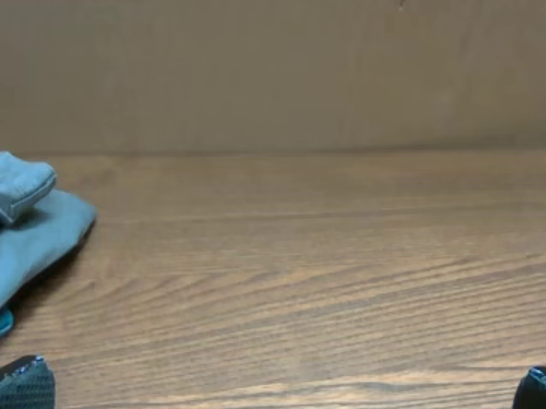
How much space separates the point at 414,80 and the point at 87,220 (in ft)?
1.369

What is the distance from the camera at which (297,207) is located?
510mm

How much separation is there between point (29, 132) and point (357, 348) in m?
0.446

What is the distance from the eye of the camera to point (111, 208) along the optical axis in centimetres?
48.7

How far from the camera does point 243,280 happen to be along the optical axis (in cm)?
39.6

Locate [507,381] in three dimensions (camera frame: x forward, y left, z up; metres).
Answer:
(0.316, -0.156, -0.118)

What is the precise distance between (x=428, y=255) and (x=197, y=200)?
0.779 feet

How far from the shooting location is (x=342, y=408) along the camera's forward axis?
0.293 metres

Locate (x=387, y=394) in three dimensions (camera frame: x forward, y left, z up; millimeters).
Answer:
(302, -72, -120)

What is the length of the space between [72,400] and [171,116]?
364mm

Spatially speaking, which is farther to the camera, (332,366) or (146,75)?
(146,75)

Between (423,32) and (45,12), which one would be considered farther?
(423,32)

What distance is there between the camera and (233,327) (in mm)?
350

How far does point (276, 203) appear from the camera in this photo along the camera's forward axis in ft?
1.686

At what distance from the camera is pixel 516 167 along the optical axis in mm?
634

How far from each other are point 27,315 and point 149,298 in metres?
0.084

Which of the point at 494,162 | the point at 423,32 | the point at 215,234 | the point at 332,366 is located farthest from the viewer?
the point at 494,162

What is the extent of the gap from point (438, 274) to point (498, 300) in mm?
52

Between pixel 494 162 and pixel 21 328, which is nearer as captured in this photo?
pixel 21 328

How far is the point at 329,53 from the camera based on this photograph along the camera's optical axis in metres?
0.560

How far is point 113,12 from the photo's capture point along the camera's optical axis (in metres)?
0.496

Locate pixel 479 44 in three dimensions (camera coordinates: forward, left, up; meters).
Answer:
(0.592, -0.253, 0.197)

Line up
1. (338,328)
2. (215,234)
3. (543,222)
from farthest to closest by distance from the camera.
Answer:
(543,222) → (215,234) → (338,328)
